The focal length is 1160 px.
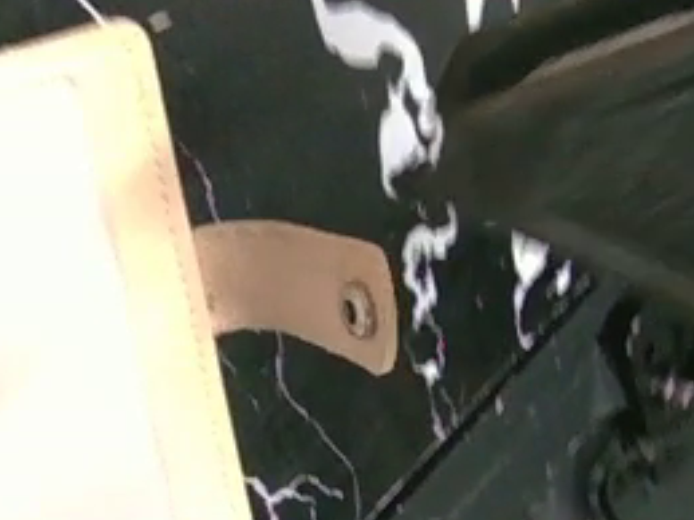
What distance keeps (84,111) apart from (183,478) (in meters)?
0.08

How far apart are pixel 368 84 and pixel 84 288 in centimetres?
8.8

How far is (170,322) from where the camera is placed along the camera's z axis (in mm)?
221

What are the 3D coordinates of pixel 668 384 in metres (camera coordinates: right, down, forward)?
(0.100, 0.040, 0.376)

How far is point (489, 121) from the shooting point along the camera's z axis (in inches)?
5.47

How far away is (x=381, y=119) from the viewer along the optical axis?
0.27 metres

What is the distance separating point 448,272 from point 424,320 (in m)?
0.01

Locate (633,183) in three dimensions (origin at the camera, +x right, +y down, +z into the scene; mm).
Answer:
(32, -8, 138)

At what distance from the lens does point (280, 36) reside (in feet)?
0.80

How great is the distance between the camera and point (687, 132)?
0.441ft

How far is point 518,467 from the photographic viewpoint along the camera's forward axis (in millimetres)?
333

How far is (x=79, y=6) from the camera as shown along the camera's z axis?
20.8 cm

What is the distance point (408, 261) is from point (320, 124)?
1.78 inches

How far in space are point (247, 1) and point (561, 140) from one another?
0.12m

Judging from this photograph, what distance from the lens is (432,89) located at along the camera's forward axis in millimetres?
280

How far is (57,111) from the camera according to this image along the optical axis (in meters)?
0.20

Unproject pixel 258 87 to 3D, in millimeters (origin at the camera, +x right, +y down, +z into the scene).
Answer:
(-19, -35, 242)
